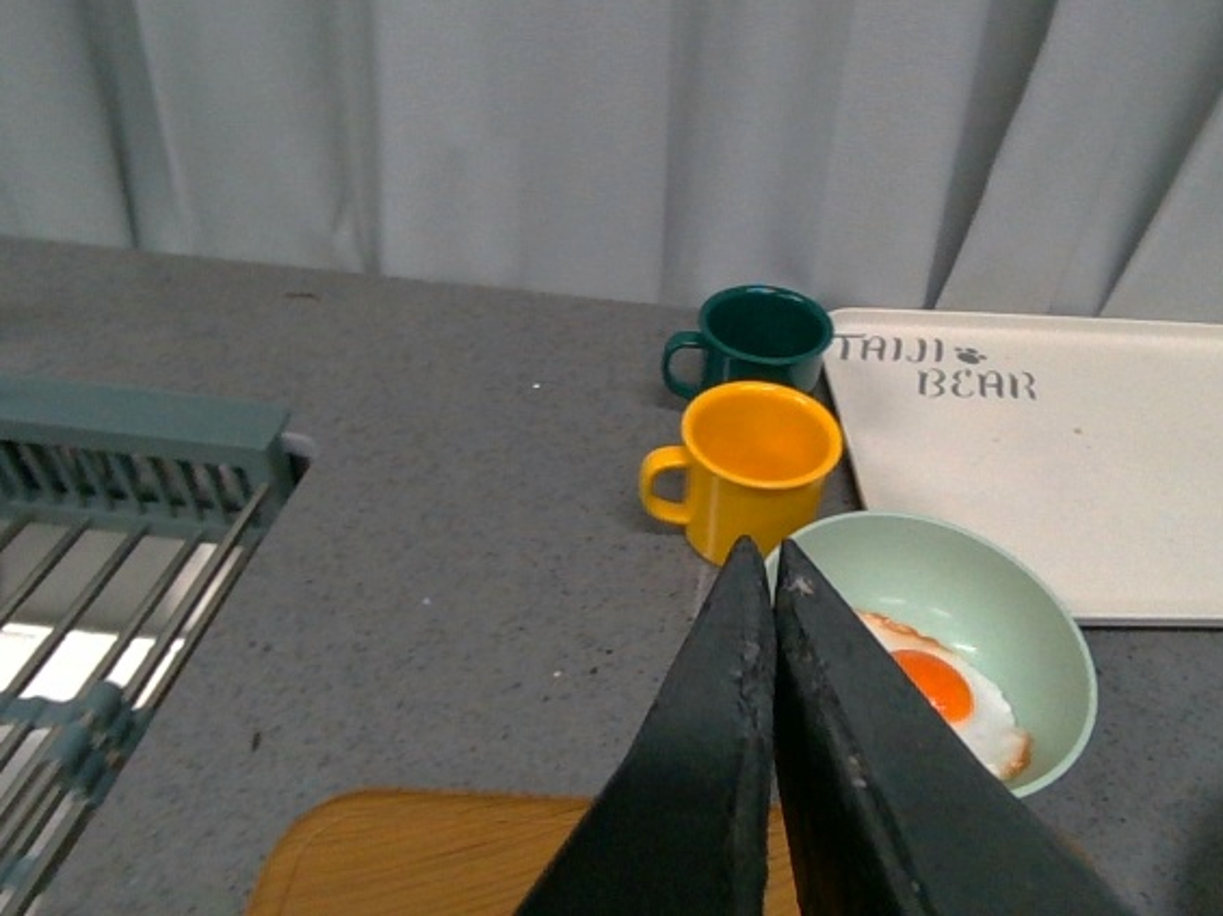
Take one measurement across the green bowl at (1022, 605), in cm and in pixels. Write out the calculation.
True size: about 12.3 cm
Edges: (876, 512), (1083, 750)
Size in the image = sqrt((1083 - 876)^2 + (750 - 512)^2) = 315 px
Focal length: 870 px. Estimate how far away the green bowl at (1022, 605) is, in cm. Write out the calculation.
Distance = focal length * true size / size in the image = 870 * 12.3 / 315 = 34.0 cm
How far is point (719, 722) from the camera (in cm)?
6.9
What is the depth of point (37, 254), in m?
0.637
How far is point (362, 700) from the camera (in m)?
0.357
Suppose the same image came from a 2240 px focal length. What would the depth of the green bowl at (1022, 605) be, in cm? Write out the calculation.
Distance = focal length * true size / size in the image = 2240 * 12.3 / 315 = 87.5 cm
